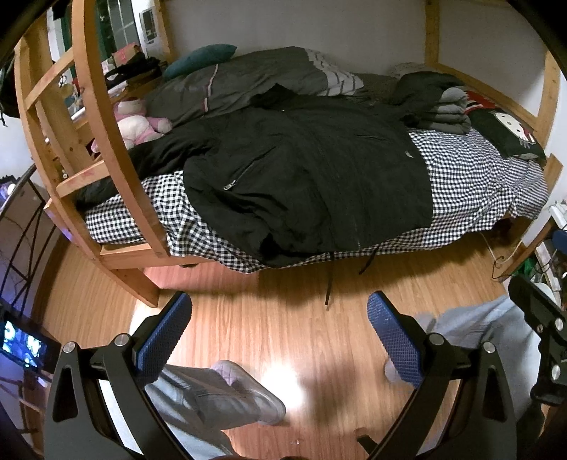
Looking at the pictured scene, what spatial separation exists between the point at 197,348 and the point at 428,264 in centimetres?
121.5

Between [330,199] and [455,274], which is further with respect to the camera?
[455,274]

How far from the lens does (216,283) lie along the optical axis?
103.8 centimetres

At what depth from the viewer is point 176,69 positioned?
92.4 centimetres

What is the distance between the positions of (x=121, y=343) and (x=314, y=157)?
1.766ft

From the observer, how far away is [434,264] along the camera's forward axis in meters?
0.956

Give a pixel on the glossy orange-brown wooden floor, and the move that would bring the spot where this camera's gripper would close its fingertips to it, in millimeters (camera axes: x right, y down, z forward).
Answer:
(284, 374), offset (8, 536, 631)

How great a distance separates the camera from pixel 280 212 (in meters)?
0.515

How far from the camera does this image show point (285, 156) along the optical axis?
52.7 centimetres

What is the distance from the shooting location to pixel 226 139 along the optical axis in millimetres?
602

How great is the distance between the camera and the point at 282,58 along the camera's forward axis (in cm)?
104.4

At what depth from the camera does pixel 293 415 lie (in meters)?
0.649

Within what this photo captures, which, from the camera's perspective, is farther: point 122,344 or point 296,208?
point 296,208

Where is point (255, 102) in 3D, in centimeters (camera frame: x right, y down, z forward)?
(-11.1, -55.9, 79.2)

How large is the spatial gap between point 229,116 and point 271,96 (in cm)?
21.7

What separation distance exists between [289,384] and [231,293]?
0.503 metres

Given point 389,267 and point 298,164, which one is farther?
point 389,267

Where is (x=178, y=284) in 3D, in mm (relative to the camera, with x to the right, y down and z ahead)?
(-547, 262, 1047)
